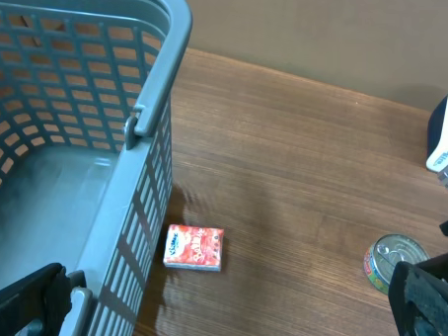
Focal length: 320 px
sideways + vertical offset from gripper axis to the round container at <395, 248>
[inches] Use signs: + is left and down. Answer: [-8.5, 8.1]
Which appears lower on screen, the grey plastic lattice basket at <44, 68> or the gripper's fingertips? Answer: the gripper's fingertips
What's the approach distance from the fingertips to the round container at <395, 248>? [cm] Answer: 25.6
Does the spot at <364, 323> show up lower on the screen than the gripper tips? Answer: yes
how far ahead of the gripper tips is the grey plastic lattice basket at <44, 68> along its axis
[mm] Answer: 304
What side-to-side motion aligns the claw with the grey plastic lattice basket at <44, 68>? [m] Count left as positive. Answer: 0.212
